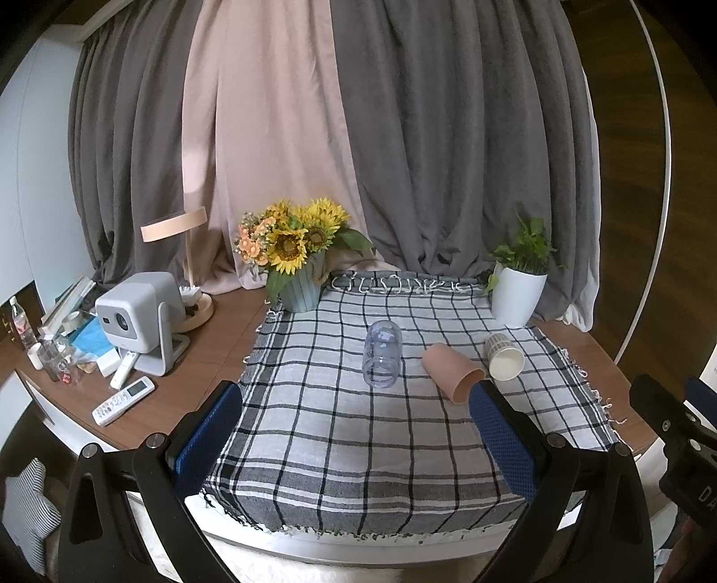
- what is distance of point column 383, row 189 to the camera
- about 26.4 inches
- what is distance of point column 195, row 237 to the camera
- about 28.6 inches
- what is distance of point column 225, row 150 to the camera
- about 23.2 inches
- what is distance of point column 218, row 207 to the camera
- about 28.7 inches
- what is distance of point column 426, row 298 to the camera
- about 29.9 inches
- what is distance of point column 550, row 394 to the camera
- about 16.3 inches
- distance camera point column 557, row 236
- about 22.3 inches
